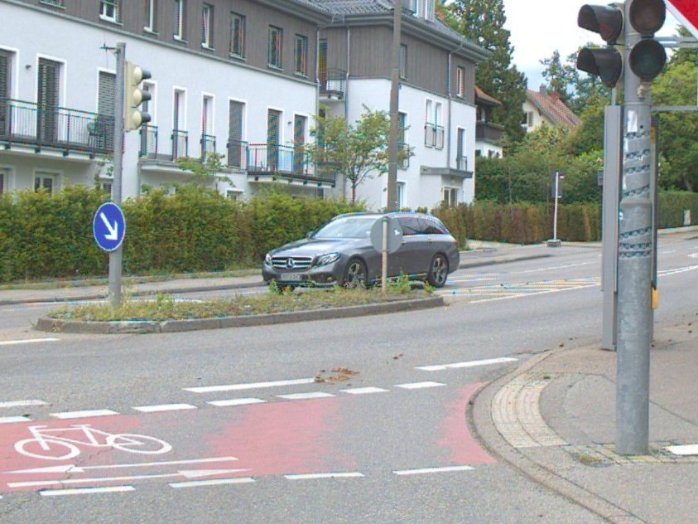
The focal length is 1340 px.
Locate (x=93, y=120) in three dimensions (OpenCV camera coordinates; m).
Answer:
(-7.65, -4.04, 40.39)

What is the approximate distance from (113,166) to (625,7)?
33.6m

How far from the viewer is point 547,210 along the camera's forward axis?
63784 millimetres

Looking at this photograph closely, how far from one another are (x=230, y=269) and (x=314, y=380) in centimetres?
2250

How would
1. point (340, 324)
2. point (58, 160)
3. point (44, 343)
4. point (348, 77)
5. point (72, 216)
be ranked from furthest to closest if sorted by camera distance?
point (348, 77), point (58, 160), point (72, 216), point (340, 324), point (44, 343)

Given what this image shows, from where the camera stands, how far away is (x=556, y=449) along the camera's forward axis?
9.09m

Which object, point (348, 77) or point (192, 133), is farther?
point (348, 77)

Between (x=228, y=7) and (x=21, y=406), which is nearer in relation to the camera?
(x=21, y=406)

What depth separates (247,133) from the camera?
160 feet

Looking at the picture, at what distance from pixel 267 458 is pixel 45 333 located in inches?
352

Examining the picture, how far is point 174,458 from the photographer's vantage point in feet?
28.0

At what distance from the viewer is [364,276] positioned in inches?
975

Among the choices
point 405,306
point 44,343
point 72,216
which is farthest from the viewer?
point 72,216

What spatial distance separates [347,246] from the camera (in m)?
24.5

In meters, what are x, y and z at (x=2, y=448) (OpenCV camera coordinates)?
(-2.23, 1.14, 8.78)

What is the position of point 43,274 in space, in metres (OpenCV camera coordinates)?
(-6.82, 0.24, 30.28)

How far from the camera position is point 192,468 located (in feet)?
27.1

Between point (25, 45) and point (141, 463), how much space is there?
30.8m

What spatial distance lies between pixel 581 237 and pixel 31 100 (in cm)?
3224

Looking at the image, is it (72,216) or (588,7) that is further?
(72,216)

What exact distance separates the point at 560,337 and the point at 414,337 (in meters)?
1.85

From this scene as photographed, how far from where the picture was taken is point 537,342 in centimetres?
1637

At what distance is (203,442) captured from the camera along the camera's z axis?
9130 millimetres
